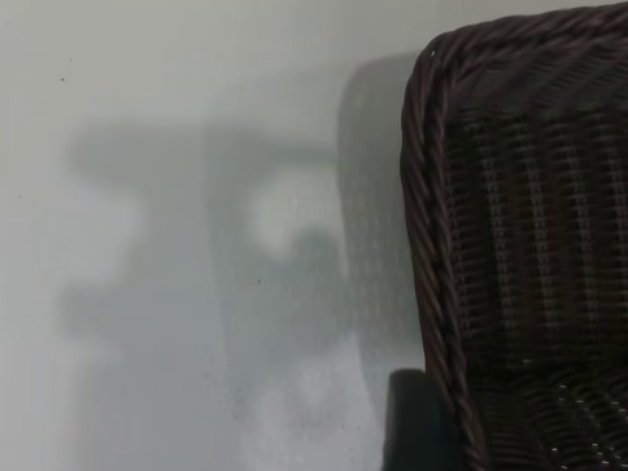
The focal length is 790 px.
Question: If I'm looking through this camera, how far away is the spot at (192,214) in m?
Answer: 0.394

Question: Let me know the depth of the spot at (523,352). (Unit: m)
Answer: 0.404

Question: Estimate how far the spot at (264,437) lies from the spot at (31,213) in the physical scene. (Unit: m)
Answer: 0.160

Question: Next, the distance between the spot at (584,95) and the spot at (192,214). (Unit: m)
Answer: 0.197

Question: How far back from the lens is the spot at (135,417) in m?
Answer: 0.390

